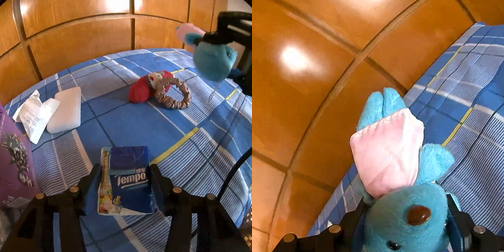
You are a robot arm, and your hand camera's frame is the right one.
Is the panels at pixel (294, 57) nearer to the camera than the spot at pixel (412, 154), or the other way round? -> spot at pixel (412, 154)
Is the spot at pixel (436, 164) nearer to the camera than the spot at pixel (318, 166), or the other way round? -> spot at pixel (436, 164)
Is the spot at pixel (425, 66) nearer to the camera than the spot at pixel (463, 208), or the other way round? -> spot at pixel (463, 208)
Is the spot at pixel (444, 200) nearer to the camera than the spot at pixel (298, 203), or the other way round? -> spot at pixel (444, 200)
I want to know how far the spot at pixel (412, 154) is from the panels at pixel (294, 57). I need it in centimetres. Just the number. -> 38.9
